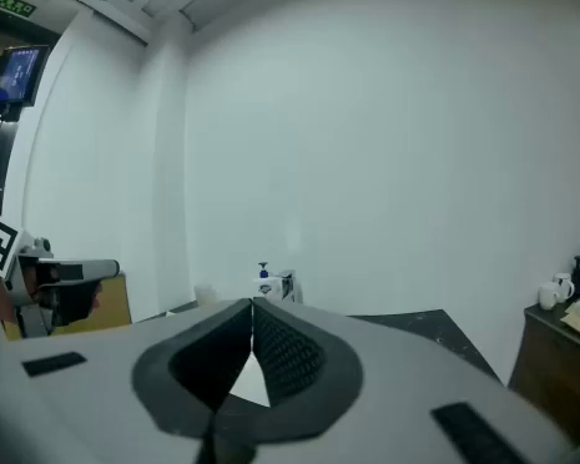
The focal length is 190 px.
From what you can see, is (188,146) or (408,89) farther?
(188,146)

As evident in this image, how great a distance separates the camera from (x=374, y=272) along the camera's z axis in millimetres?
640

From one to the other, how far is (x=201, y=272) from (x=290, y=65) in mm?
1097

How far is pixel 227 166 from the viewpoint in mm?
798

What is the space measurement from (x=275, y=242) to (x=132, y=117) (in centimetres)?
114.5

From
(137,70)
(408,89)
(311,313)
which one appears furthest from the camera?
(137,70)

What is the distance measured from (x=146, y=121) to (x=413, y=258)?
4.474 feet

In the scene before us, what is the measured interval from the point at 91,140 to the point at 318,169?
117.9 cm

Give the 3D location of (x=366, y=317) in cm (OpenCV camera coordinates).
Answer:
(26.6, 29.2, 63.0)

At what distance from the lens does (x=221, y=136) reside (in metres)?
0.805

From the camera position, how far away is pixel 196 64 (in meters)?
0.856

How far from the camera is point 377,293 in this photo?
639 millimetres

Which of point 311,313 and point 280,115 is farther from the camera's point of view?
point 280,115

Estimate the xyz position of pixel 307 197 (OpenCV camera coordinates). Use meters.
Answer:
(0.067, -0.126, 0.699)

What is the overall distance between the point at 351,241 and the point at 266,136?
54.1cm

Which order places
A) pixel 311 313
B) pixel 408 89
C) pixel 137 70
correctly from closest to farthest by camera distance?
pixel 311 313 → pixel 408 89 → pixel 137 70

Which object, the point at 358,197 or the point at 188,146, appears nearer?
the point at 358,197

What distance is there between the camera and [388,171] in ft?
2.003

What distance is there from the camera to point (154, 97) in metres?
0.708

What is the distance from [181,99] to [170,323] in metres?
1.280

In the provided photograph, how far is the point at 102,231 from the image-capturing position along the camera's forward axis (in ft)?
2.214

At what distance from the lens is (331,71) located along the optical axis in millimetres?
639

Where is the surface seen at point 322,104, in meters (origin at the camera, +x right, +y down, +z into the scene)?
(0.150, -0.503, 0.661)
